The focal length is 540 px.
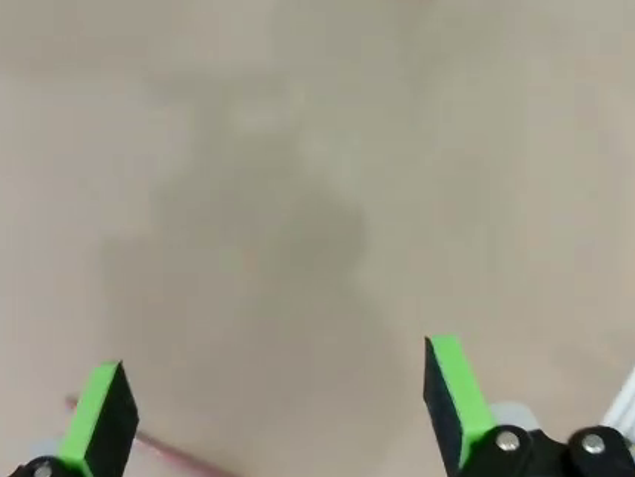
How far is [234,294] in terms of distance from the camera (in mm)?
335

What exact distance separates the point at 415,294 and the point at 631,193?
0.603 ft

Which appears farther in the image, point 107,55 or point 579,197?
point 579,197

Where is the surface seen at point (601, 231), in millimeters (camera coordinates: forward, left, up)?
(355, -208, 3)

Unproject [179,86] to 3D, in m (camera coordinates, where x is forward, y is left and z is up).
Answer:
(0.311, 0.083, 0.093)

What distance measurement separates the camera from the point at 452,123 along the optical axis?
0.331 m

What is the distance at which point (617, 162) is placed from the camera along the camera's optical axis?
1.143ft

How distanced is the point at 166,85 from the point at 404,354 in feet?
0.765

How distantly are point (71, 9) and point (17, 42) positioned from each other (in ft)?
0.142

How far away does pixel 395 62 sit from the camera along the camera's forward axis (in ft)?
1.056

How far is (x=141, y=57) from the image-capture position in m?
0.305

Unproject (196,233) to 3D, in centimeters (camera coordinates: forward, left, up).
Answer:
(32.7, 7.5, 0.3)

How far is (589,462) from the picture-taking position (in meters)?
0.088

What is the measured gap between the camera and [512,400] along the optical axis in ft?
1.213

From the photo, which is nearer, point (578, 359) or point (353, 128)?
point (353, 128)

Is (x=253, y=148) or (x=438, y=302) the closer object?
(x=253, y=148)

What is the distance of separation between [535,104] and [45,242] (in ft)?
1.109

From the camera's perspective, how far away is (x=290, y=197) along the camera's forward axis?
32.9 cm

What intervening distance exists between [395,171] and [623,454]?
25.9 cm

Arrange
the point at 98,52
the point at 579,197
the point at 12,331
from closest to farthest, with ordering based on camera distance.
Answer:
the point at 98,52 < the point at 12,331 < the point at 579,197

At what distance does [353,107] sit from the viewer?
324 mm

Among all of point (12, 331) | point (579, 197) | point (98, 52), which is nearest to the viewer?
point (98, 52)

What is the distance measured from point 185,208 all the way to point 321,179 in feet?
0.282
